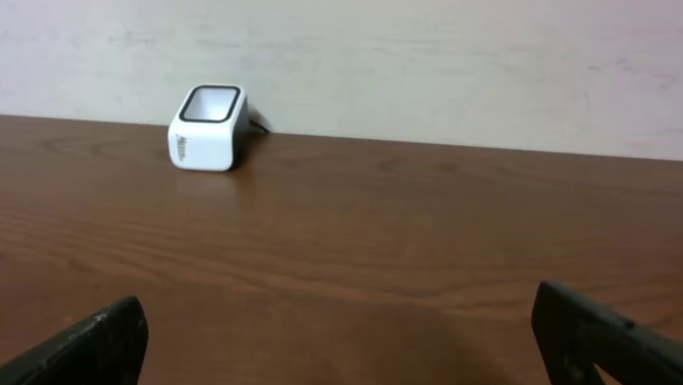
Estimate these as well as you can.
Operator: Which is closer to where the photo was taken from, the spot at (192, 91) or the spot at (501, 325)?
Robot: The spot at (501, 325) is the nearer one.
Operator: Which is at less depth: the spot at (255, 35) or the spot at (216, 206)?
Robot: The spot at (216, 206).
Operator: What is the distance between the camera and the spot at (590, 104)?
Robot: The depth is 21 in.
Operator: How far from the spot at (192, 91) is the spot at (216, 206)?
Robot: roughly 8 in
